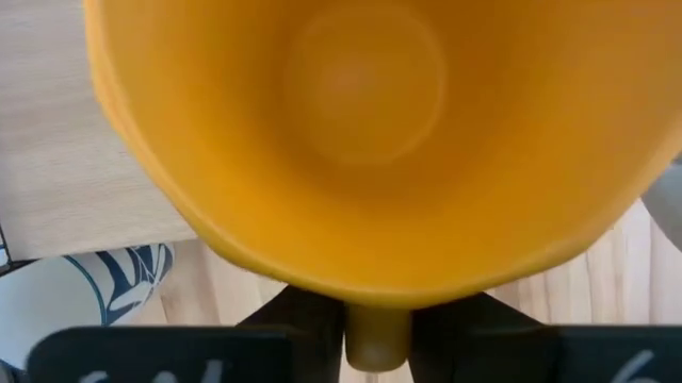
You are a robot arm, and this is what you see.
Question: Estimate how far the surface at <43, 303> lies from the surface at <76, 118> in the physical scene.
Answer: 126 mm

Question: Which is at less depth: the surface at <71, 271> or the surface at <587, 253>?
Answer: the surface at <71, 271>

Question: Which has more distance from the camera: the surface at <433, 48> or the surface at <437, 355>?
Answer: the surface at <433, 48>

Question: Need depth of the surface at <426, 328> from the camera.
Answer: 72 mm

